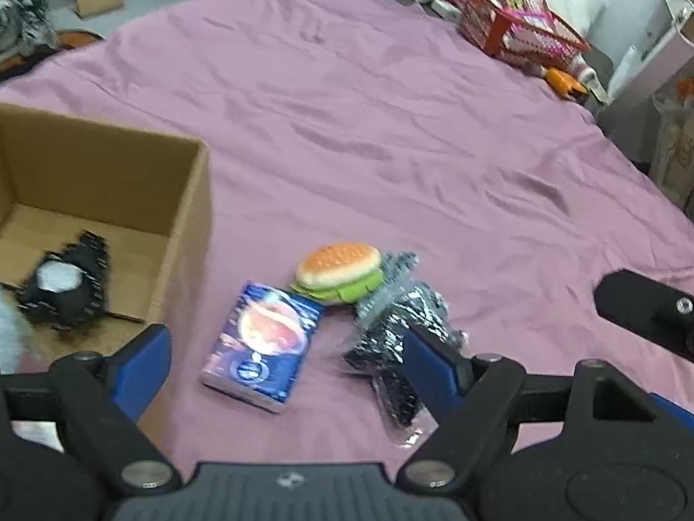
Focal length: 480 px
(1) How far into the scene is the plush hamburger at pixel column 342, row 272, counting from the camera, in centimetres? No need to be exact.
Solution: The camera is 29 centimetres from the plush hamburger at pixel column 342, row 272.
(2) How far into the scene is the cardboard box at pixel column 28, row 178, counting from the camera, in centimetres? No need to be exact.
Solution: The camera is 29 centimetres from the cardboard box at pixel column 28, row 178.
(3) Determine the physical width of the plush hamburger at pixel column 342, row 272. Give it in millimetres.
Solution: About 52 millimetres across.
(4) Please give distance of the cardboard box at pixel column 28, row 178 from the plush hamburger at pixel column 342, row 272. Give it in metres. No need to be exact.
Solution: 0.21 metres or so.
